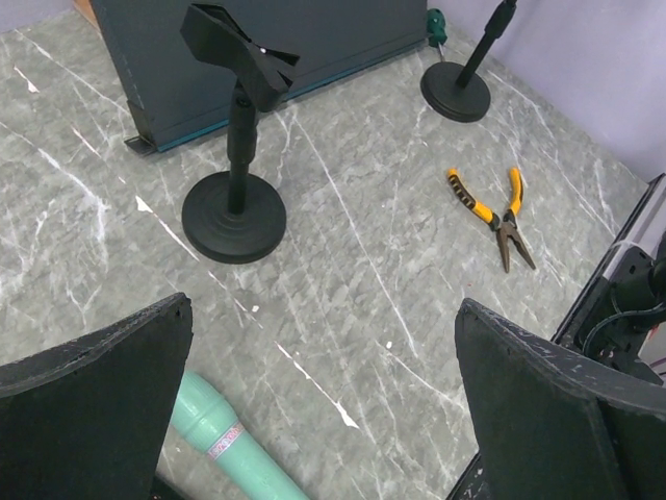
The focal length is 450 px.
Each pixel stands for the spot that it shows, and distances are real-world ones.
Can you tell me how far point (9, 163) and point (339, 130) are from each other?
0.367 m

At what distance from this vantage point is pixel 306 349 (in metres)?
0.444

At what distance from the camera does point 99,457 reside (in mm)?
93

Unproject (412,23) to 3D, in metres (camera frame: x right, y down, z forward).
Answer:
(0.116, -0.329, 0.650)

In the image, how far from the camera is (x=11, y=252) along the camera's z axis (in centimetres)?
42.0

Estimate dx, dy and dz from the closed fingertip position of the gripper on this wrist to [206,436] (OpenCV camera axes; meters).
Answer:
(-0.096, 0.129, 0.203)

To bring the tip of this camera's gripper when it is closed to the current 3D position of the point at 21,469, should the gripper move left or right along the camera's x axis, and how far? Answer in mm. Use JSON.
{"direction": "left", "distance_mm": 46}

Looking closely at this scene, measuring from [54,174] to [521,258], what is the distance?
54.2cm

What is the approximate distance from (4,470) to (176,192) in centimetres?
44.9

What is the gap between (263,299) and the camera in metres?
0.457

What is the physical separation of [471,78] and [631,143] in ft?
0.949

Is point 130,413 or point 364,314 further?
point 364,314

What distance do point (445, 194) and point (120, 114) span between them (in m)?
0.404

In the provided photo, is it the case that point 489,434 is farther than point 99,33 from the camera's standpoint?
No

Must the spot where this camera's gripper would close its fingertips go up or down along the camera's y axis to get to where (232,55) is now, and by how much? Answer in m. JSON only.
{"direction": "up", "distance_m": 0.147}

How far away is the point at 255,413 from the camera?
0.407 metres

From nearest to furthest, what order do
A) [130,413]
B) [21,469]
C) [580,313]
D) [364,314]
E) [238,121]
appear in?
[21,469] < [130,413] < [238,121] < [364,314] < [580,313]

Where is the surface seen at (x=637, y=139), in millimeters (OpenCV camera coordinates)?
(489, -178, 706)

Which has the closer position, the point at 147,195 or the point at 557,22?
the point at 147,195

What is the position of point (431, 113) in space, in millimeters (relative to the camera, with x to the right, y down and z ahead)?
(142, -196, 643)

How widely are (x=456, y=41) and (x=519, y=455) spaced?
771mm

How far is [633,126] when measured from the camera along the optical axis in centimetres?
70.0

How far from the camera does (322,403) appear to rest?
1.391 feet

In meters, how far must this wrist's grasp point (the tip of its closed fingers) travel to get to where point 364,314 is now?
0.333

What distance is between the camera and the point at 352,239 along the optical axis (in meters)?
0.515

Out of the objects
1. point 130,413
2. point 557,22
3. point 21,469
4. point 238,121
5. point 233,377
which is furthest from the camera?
point 557,22

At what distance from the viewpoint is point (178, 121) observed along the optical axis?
483 mm
